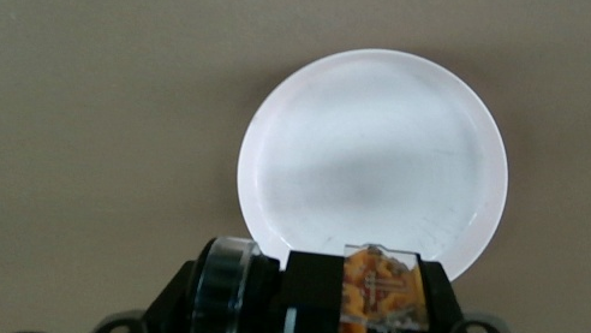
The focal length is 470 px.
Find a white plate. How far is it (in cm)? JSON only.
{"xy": [374, 147], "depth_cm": 33.3}
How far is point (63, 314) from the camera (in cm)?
36.2
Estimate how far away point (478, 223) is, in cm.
33.5
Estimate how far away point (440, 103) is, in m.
0.32
